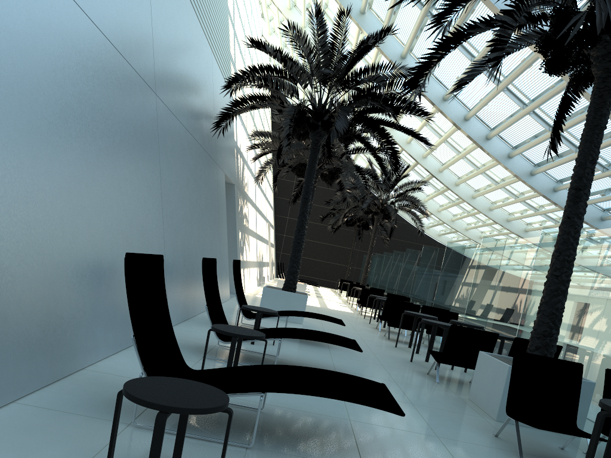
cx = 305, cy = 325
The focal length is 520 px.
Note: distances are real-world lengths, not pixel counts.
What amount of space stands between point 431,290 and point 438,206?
1421 centimetres

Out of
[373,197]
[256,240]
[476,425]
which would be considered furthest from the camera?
[373,197]

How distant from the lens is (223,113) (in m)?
11.0

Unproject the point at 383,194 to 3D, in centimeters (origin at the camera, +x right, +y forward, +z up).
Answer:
(358, 2371, 600)

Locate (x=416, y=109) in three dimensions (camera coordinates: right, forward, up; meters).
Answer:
(2.37, 11.15, 4.64)

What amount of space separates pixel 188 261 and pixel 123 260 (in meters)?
3.29

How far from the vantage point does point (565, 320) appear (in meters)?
8.12

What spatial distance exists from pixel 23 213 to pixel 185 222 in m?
5.23

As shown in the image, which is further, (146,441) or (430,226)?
(430,226)

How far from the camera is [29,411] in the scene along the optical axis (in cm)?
345

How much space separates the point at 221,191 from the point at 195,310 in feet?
14.7

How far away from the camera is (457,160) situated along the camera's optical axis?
20.7 metres

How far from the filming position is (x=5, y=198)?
3514 millimetres

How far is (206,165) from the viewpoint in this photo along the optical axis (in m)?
10.9

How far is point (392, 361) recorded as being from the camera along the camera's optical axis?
28.7ft

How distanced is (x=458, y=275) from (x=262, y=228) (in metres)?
13.1

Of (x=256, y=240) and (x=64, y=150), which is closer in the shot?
(x=64, y=150)

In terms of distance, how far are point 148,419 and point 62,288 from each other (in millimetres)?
1445

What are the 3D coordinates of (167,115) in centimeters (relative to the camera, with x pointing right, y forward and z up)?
(-208, 786, 317)

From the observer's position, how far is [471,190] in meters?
23.4

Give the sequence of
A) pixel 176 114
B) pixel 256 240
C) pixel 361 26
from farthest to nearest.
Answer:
1. pixel 256 240
2. pixel 361 26
3. pixel 176 114

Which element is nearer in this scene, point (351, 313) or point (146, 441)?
point (146, 441)

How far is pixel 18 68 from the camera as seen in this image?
3710 millimetres
